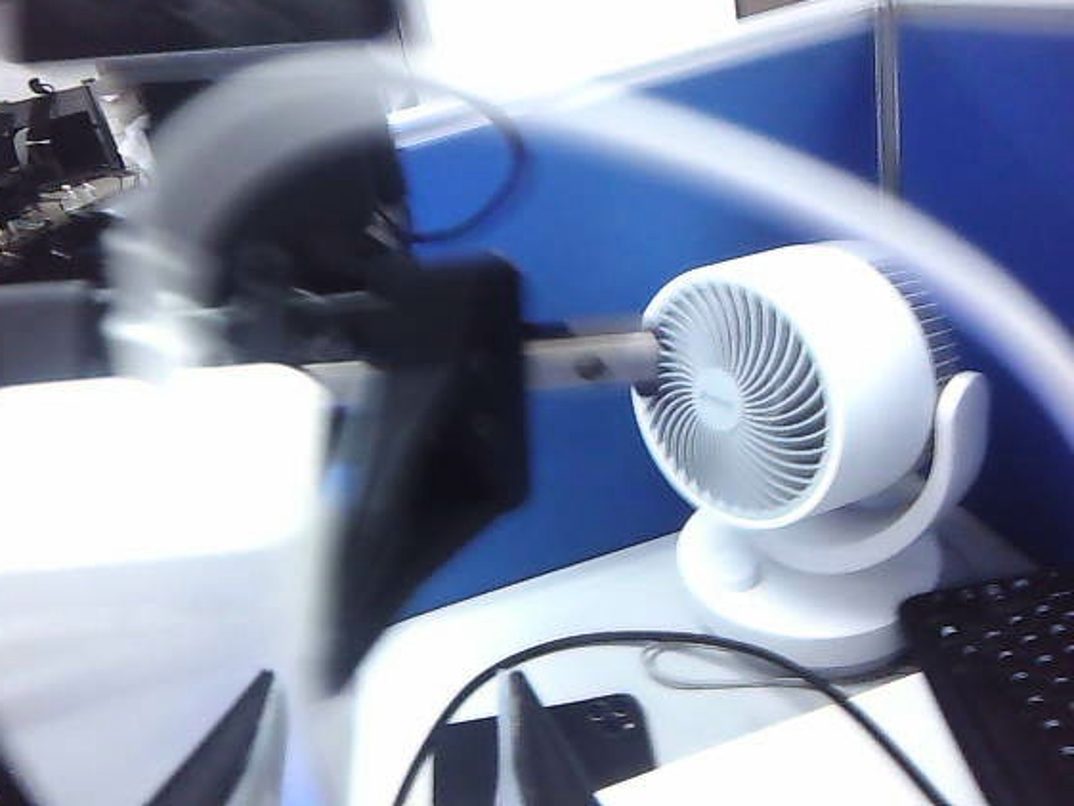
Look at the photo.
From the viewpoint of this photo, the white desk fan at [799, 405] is 58 cm away.
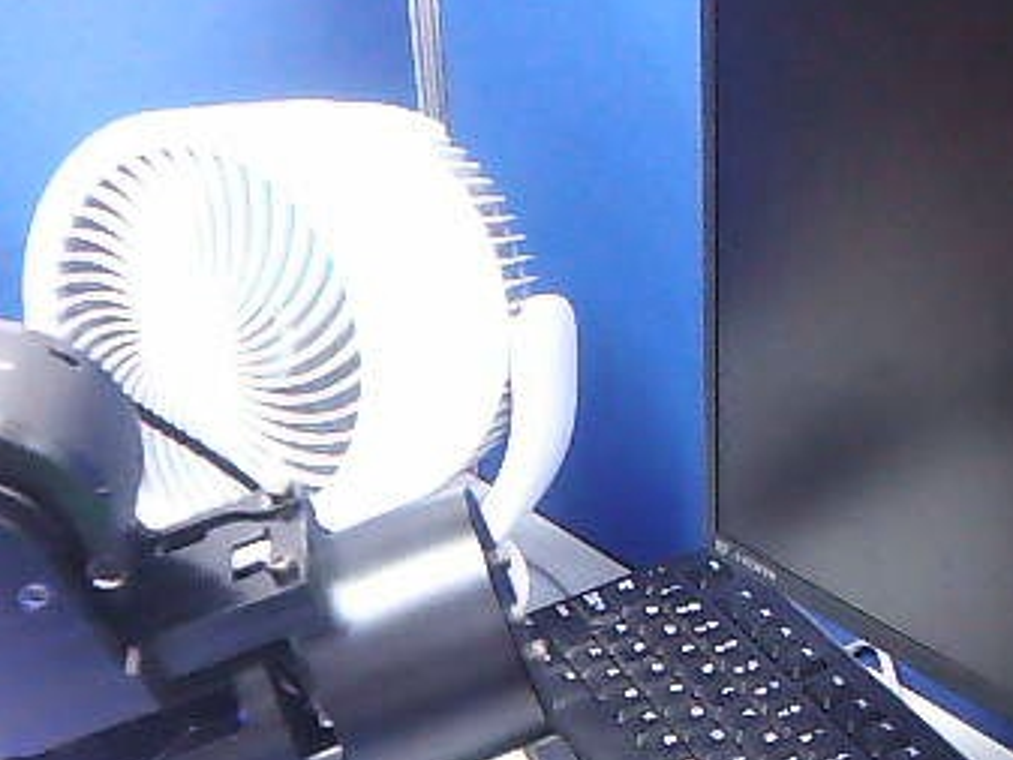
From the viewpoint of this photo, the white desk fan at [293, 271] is 58 cm away.
